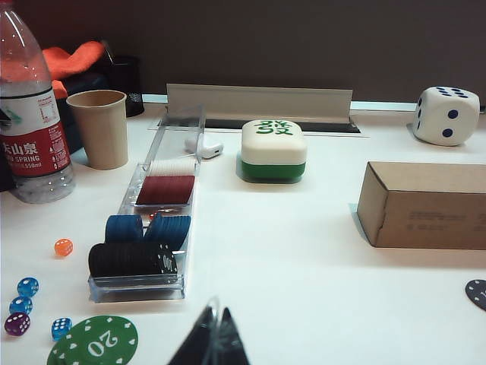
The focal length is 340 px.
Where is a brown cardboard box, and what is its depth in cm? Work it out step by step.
Pixel: (415, 205)
Edge pixels: (421, 247), (423, 163)
Span in the image = √((423 - 421)² + (247 - 163)²) = 84 px
Actual span ≈ 8.8 cm
Depth = focal length × actual span / span in the image = 340 × 8.8 / 84 = 35.6 cm
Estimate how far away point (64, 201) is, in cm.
41.3
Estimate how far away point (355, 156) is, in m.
0.54
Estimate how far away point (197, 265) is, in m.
0.33
